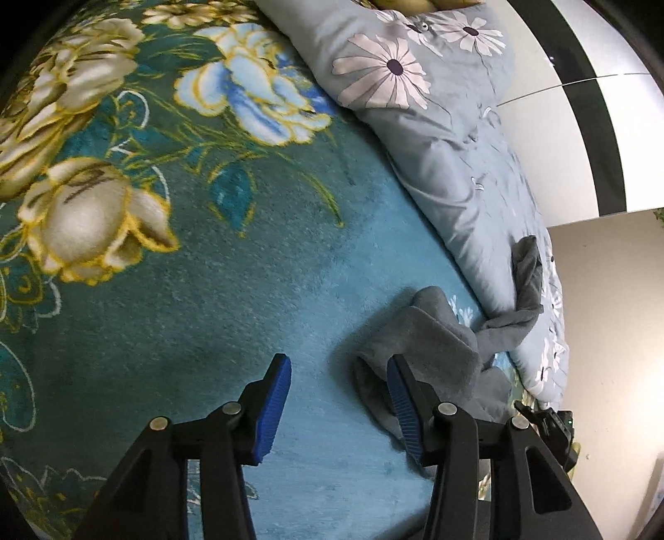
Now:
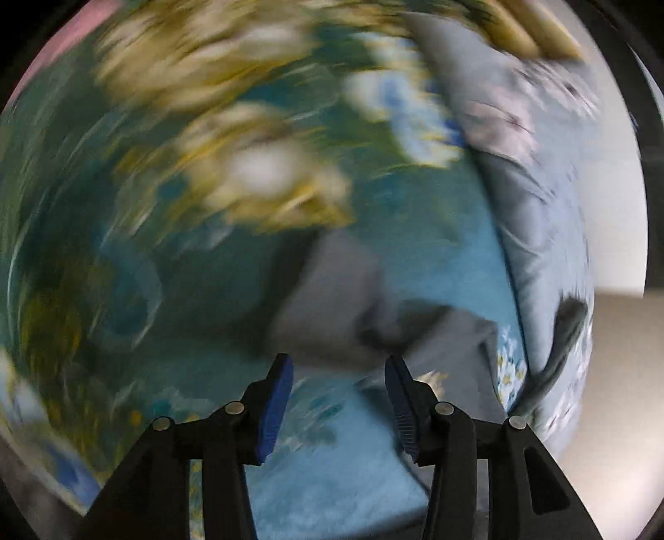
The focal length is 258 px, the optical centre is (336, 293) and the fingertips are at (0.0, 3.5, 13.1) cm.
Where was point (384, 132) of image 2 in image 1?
[223, 125]
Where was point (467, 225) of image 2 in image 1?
[356, 197]
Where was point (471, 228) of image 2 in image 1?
[364, 199]
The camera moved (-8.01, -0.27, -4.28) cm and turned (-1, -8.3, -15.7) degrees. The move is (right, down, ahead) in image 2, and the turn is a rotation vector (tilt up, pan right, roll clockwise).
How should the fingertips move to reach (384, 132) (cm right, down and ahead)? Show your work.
Match in image 1: (223, 125)
Lens distortion: too large to triangulate
Estimated depth ≈ 21.3 cm
Right of the camera ≈ 4.7 cm
Down from the camera ≈ -15.7 cm
Offset = (right, down, depth) - fingertips = (4.7, -15.7, 21.3) - (0.0, 3.5, 13.1) = (4.7, -19.2, 8.2) cm
Between the fingers? no
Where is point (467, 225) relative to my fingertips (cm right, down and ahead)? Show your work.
Match in image 1: (356, 197)
Lens distortion: too large to triangulate
Estimated depth ≈ 28.4 cm
Right of the camera ≈ 16.4 cm
Down from the camera ≈ -8.5 cm
Offset = (right, down, depth) - fingertips = (16.4, -8.5, 28.4) - (0.0, 3.5, 13.1) = (16.4, -12.0, 15.3) cm
Between the fingers? no
